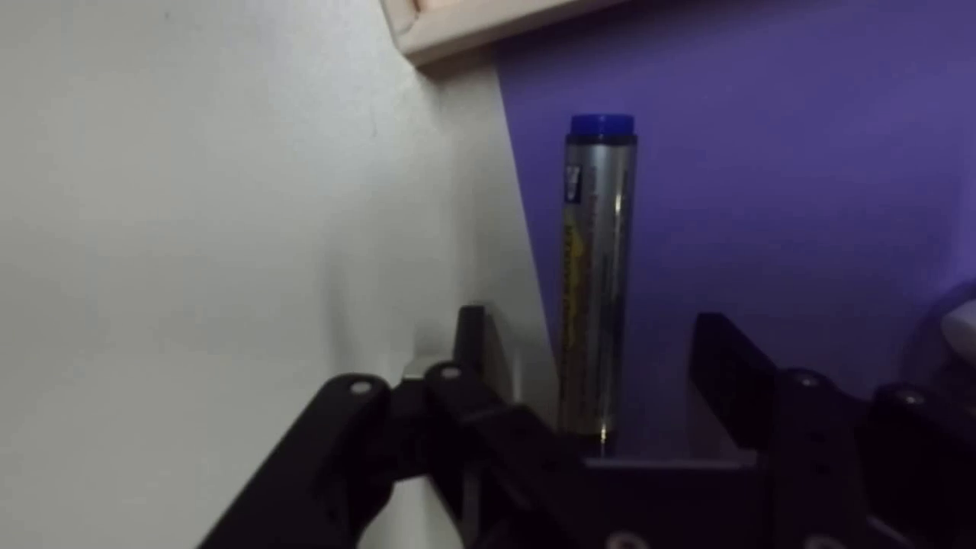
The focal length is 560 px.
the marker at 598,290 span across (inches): 0.7
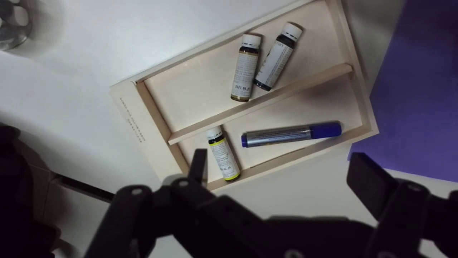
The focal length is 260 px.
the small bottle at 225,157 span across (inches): 0.9
